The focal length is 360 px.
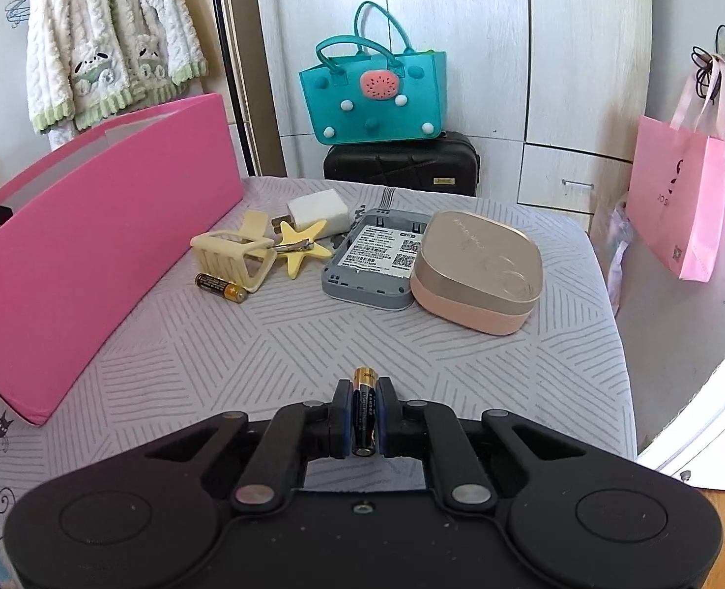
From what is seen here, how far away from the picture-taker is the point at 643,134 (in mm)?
573

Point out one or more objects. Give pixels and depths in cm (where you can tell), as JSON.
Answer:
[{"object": "white charger", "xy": [318, 209], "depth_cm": 26.9}, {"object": "teal bag", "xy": [374, 99], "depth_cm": 71.5}, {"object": "black-and-gold battery", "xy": [365, 377]}, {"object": "grey router shell", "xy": [377, 258], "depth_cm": 24.1}, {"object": "pink-gold case", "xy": [478, 271], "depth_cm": 18.5}, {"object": "yellow star clip", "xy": [298, 255], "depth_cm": 24.5}]

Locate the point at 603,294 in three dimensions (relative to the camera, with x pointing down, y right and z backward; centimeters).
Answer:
(-0.1, 16.5, -21.1)

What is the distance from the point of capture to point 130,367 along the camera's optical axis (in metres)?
0.19

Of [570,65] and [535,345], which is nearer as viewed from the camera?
[535,345]

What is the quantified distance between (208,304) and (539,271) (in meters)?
0.21

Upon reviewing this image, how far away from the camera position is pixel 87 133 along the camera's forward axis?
1.028 ft

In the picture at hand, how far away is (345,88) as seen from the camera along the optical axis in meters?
0.72

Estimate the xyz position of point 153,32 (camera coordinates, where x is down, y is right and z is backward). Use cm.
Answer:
(-81.6, -64.0, -76.8)

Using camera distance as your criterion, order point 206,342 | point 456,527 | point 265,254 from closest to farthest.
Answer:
point 456,527
point 206,342
point 265,254

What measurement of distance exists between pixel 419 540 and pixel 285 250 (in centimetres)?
22.0

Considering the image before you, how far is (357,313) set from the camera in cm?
21.2

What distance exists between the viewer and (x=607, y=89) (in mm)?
691

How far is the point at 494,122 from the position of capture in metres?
0.86

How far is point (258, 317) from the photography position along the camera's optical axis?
21.5cm

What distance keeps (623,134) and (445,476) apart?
3.623 feet

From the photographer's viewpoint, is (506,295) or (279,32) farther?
(279,32)

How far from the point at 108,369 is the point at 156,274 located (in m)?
0.09
